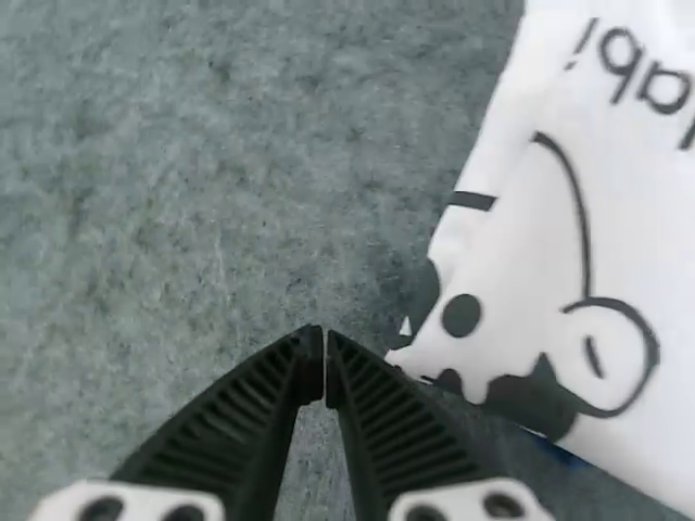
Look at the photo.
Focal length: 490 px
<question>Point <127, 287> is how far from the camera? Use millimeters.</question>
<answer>187 mm.</answer>
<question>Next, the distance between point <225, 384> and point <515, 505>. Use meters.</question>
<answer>0.060 m.</answer>
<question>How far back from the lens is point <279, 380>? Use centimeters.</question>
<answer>10.9 cm.</answer>
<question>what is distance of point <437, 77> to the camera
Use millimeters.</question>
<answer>211 mm.</answer>
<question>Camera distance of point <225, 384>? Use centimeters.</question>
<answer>10.4 cm.</answer>
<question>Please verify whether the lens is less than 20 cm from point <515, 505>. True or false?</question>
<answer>True.</answer>
